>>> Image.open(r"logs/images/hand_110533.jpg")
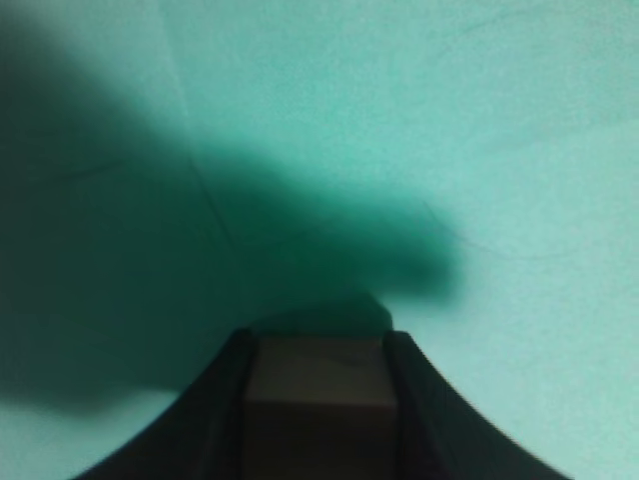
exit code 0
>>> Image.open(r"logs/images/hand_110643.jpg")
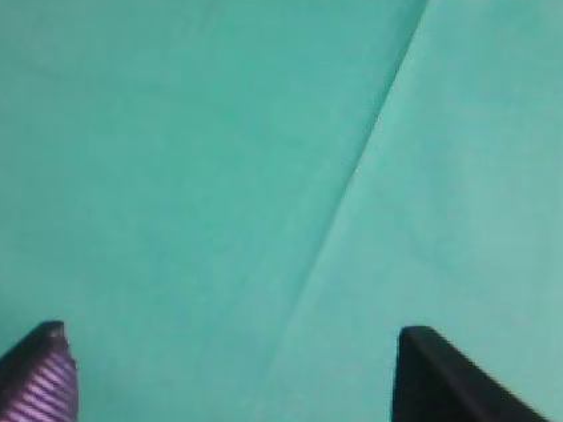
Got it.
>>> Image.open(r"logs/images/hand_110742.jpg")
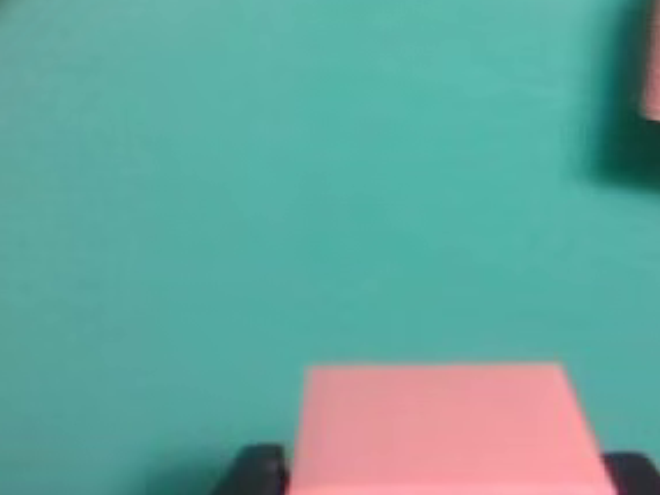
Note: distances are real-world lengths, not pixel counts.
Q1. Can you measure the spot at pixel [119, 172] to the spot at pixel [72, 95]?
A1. 1.6 cm

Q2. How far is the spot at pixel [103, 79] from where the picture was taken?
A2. 20.7 cm

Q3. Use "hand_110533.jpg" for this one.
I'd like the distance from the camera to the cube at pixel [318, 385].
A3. 10.0 cm

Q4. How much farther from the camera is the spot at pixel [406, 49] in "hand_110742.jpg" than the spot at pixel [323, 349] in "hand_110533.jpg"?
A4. 8.3 cm

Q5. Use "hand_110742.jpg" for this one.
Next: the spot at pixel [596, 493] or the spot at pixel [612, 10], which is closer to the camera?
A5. The spot at pixel [596, 493]

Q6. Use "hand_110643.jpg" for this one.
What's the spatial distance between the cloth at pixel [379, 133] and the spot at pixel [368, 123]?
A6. 0.9 cm

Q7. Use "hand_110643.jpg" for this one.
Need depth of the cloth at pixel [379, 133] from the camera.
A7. 35.7 cm

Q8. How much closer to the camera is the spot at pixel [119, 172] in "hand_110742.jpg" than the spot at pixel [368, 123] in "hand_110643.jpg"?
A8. 14.5 cm

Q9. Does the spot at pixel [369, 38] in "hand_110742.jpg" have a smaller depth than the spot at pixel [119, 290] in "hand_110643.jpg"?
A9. Yes

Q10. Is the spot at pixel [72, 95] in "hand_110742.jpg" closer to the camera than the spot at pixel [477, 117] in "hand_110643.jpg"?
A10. Yes

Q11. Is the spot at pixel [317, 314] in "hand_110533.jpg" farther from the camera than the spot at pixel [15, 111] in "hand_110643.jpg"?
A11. No

